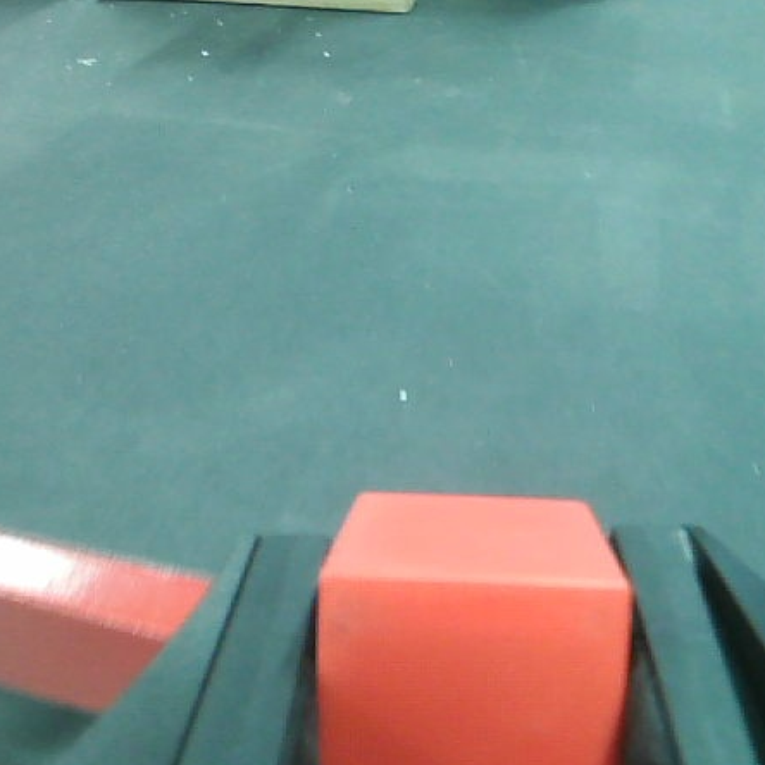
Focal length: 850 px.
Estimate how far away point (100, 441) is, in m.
0.503
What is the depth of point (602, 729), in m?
0.097
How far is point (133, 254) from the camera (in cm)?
67.0
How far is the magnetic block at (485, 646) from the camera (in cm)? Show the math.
Actual size ≈ 3.5 cm
Opposite edges: (319, 646), (629, 646)
Apparent size = 629 - 319 = 310 px
Distance = focal length * actual size / apparent size = 850 * 3.5 / 310 = 9.6 cm
